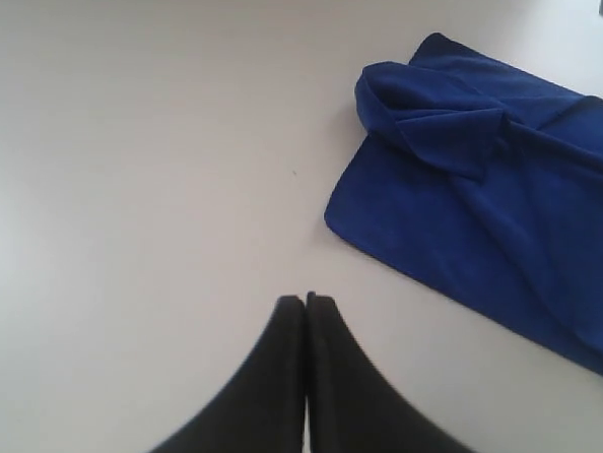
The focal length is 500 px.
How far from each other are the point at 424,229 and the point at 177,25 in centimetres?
38.0

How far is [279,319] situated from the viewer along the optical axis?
3.96 inches

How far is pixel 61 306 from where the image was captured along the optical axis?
38.3cm

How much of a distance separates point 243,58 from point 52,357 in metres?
0.355

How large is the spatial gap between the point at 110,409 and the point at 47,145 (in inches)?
10.16

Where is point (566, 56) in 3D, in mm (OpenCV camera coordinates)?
(298, -191, 559)

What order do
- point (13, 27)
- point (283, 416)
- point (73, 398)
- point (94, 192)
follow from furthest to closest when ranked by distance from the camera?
point (13, 27) > point (94, 192) > point (73, 398) > point (283, 416)

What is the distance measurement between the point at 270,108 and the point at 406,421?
1.528ft

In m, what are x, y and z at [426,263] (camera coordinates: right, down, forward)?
(0.099, 0.029, 0.400)

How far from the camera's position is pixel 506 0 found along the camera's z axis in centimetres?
62.6

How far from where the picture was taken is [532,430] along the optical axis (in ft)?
1.150

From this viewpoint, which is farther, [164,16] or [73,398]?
[164,16]

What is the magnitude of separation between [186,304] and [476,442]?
225 mm

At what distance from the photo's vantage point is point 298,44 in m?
0.568

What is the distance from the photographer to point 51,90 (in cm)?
50.8

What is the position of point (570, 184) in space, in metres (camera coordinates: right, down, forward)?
(0.221, -0.035, 0.415)

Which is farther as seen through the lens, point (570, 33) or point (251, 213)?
point (570, 33)

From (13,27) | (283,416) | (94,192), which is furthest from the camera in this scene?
(13,27)

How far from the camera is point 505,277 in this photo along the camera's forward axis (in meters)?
0.391

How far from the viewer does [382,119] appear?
442mm

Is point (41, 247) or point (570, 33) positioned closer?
point (41, 247)

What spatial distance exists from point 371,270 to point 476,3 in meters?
0.415

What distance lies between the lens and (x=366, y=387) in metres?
0.080
